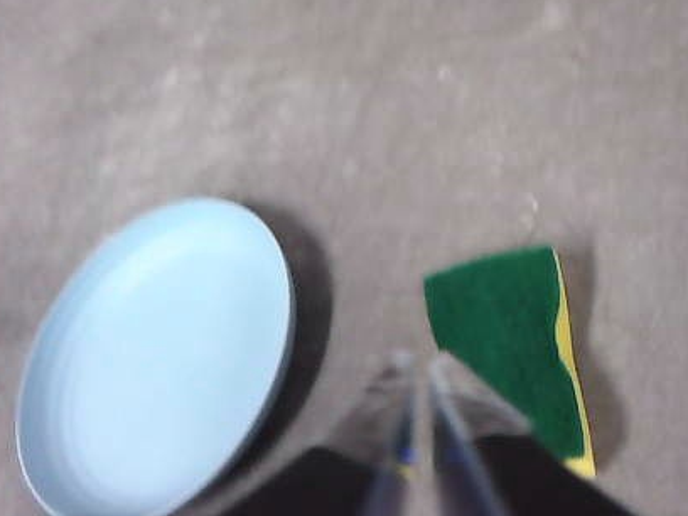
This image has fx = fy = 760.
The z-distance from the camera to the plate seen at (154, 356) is 484 millimeters.
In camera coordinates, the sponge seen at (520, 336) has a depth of 336 millimeters.
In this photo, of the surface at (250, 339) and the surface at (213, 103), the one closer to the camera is the surface at (250, 339).
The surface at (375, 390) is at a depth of 114 millimeters.
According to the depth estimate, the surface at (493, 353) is 335 millimeters from the camera.
